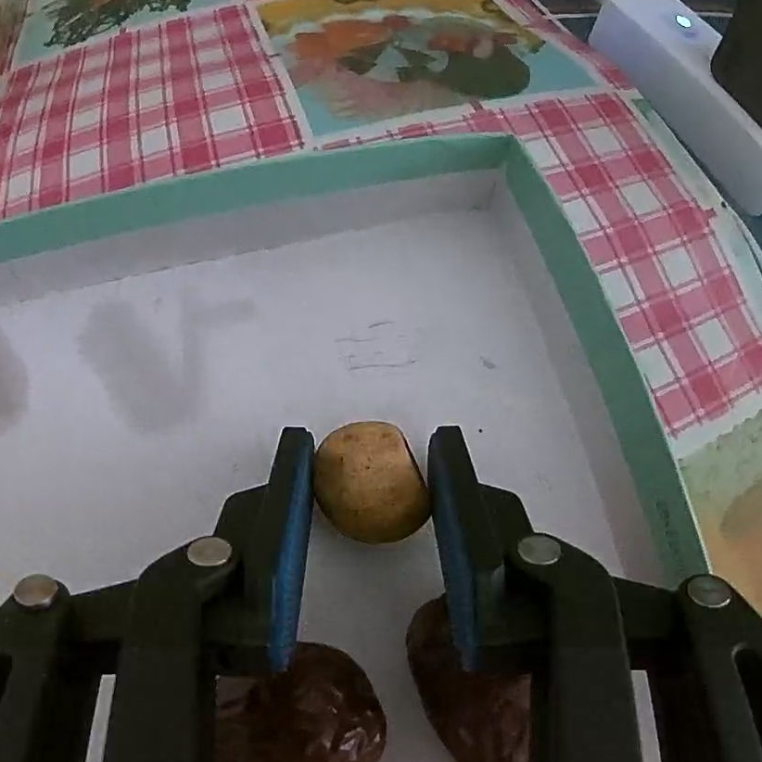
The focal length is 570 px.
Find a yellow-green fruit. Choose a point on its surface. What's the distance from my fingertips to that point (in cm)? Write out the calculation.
Where the fingertips would meet: pixel (368, 455), depth: about 12.9 cm
Yellow-green fruit: pixel (369, 483), depth: about 10.7 cm
Ahead = object depth - fingertip depth = 10.7 - 12.9 = -2.2 cm
Right of the fingertips: about 0.0 cm
Down from the fingertips: about 0.0 cm
Distance = sqrt(ahead^2 + right^2 + down^2) = sqrt((-2.2)^2 + 0.0^2 + 0.0^2) = 2.2 cm
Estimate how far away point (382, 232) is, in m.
0.166
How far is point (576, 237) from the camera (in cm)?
13.2
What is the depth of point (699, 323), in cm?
15.8
